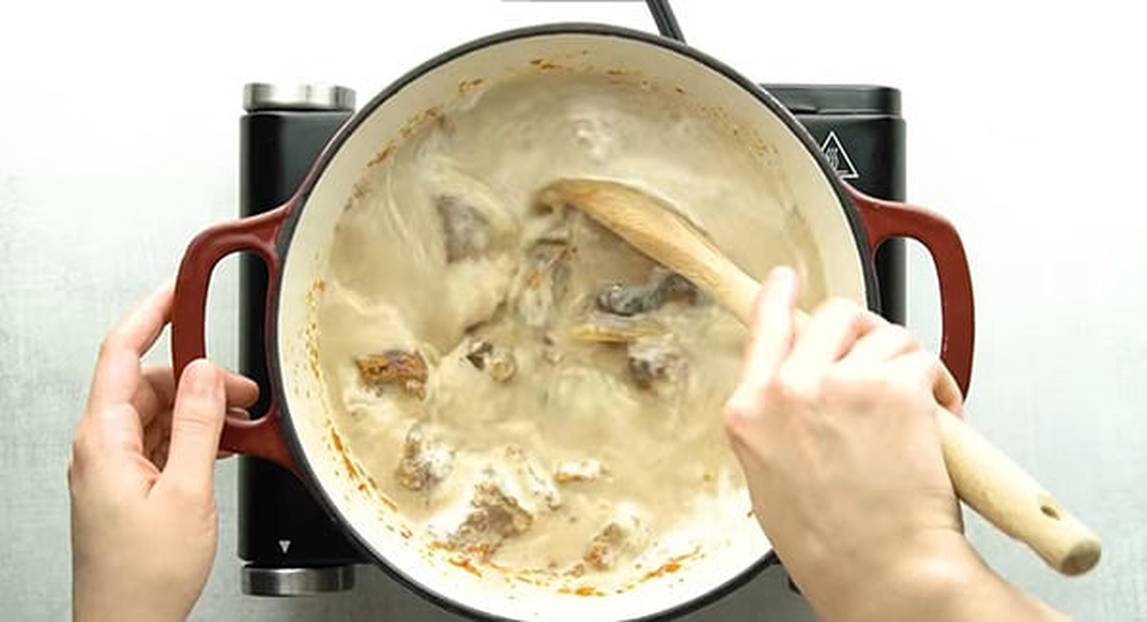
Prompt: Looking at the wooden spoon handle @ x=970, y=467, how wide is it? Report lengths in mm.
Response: 21

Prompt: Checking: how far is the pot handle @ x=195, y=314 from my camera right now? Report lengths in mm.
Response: 1013

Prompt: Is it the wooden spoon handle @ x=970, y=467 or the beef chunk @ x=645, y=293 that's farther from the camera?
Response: beef chunk

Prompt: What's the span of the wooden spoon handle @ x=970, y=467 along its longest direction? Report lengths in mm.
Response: 187

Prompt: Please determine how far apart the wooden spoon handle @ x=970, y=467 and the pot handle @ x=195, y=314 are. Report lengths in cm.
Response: 36.9

